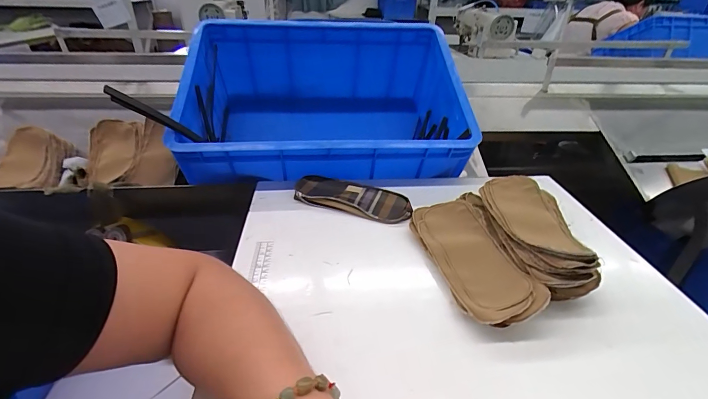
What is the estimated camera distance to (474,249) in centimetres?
45.3

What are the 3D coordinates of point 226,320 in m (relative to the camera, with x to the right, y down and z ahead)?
(-0.101, 0.095, 0.282)

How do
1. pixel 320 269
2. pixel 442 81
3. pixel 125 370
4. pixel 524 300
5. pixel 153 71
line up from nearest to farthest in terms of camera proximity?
1. pixel 524 300
2. pixel 320 269
3. pixel 125 370
4. pixel 442 81
5. pixel 153 71

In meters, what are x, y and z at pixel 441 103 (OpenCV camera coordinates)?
(0.199, -0.217, 0.815)

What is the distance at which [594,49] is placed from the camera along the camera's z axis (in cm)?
145.9

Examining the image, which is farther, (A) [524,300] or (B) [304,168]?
(B) [304,168]

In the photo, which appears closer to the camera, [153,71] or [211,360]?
[211,360]

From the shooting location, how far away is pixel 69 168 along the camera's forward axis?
27.02 inches

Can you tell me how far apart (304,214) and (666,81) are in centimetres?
112.2

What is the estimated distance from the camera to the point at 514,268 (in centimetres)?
41.5

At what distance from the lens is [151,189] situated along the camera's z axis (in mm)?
607

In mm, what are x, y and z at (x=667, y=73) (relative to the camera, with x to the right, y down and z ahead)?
(902, -362, 1030)

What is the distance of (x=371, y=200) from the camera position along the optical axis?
1.821 feet

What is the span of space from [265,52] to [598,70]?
35.09 inches

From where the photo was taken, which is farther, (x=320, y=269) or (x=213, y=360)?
(x=320, y=269)

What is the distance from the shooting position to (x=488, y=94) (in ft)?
3.28

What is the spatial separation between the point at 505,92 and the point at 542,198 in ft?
1.92

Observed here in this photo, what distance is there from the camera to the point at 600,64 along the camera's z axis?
102.2 cm

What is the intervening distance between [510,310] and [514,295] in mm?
23

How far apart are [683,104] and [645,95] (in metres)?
0.11

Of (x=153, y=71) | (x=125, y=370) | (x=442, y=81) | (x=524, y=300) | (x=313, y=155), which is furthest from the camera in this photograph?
(x=153, y=71)

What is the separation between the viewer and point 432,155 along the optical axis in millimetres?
617

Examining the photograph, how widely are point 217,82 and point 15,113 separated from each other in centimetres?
58.5
